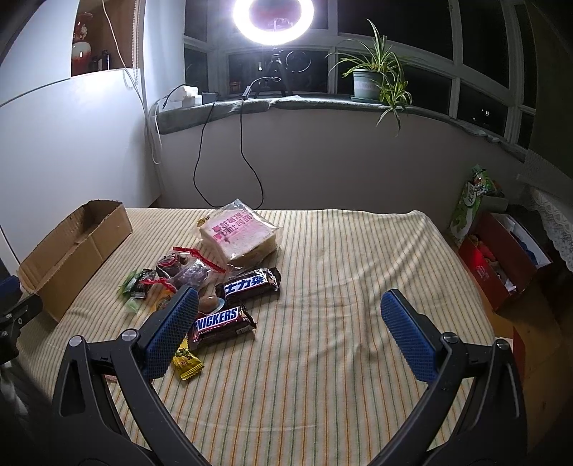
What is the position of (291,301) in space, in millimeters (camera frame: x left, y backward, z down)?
(-4, -244, 85)

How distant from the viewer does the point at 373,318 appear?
0.217 m

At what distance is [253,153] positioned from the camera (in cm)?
65.1

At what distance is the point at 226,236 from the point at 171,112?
581 mm

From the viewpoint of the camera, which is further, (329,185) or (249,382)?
(329,185)

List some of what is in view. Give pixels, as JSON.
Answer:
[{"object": "potted spider plant", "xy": [372, 81]}]

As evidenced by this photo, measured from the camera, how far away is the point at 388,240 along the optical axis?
0.328m

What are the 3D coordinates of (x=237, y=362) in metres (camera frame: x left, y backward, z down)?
(0.048, -0.181, 0.131)

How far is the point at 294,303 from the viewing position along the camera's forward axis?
24.2cm

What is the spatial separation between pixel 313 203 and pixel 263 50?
3.507 ft

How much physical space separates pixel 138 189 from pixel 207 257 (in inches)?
21.65

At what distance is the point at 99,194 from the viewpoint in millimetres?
460

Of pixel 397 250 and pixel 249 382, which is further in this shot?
pixel 397 250

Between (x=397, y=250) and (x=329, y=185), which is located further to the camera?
(x=329, y=185)

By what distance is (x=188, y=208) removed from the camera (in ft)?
2.512

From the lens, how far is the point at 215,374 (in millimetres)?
167

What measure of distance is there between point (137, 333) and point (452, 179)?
0.888 metres

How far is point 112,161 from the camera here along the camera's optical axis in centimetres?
49.2
